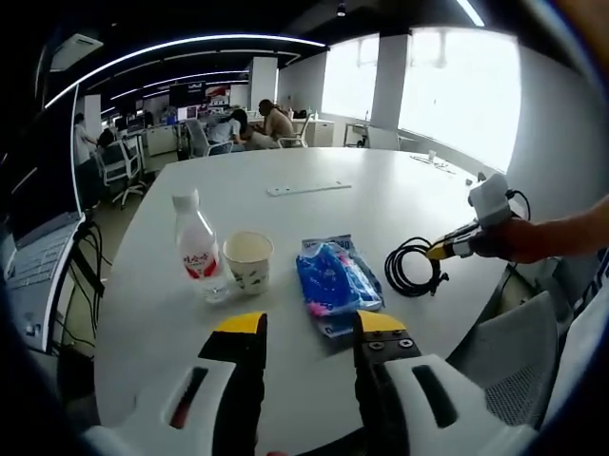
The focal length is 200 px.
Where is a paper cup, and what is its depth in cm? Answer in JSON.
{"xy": [245, 251], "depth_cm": 28.7}
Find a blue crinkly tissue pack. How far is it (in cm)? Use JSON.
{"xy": [339, 284], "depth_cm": 29.2}
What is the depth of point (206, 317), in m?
0.244
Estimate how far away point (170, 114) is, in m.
3.759
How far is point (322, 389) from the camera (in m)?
0.180
